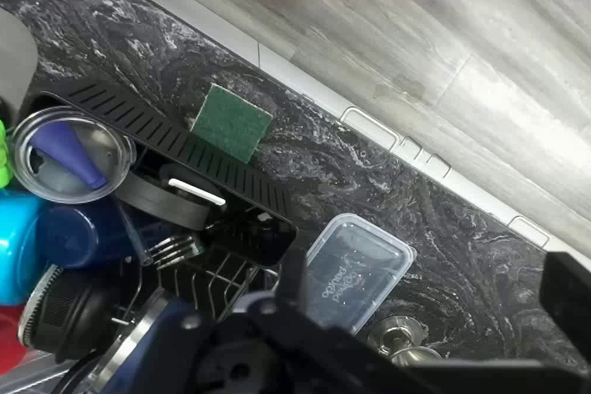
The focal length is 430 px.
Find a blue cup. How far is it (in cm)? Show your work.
Location: (7, 263)
Opposite edges: (8, 189), (8, 305)
Apparent size = 305 - 189 = 116 px
Actual size: about 9.8 cm
Depth = focal length * actual size / apparent size = 430 * 9.8 / 116 = 36.3 cm
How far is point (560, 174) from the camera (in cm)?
185.7
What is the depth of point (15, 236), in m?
0.36
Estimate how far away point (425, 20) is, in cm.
146.7
